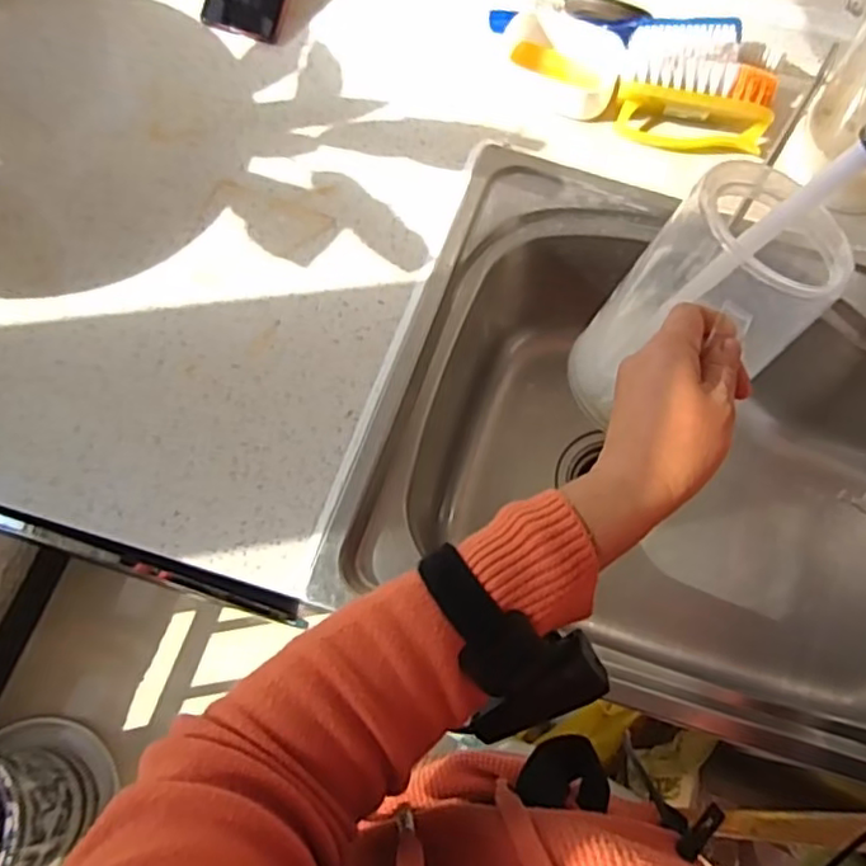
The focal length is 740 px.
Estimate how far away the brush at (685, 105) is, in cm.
64.7
